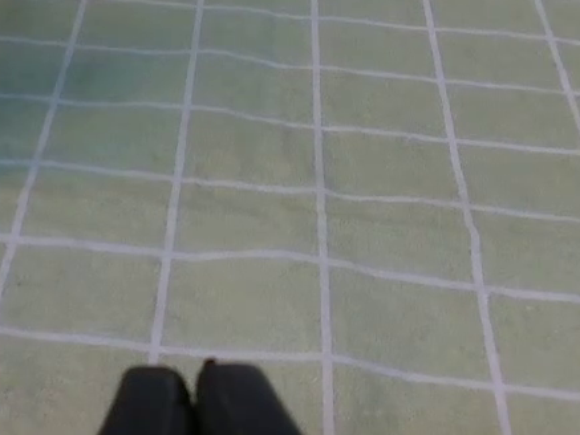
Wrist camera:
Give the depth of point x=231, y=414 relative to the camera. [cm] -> 10.3 cm.
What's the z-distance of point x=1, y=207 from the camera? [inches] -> 15.5 in.
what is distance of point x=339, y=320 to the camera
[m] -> 0.371 m.
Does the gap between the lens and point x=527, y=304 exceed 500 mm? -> No.
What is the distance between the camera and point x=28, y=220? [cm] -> 39.0 cm.
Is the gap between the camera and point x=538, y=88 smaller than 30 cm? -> No.
